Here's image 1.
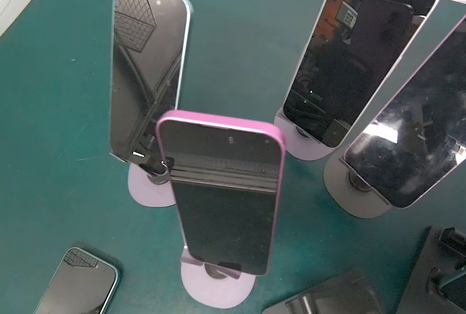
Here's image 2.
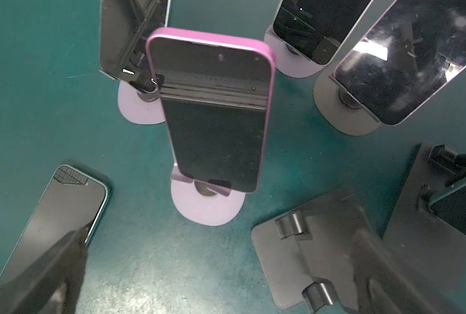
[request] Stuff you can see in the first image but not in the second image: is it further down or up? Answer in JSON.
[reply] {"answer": "up"}
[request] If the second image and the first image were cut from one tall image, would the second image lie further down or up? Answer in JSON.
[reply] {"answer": "down"}
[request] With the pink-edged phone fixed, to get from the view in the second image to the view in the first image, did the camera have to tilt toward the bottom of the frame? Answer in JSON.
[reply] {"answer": "no"}
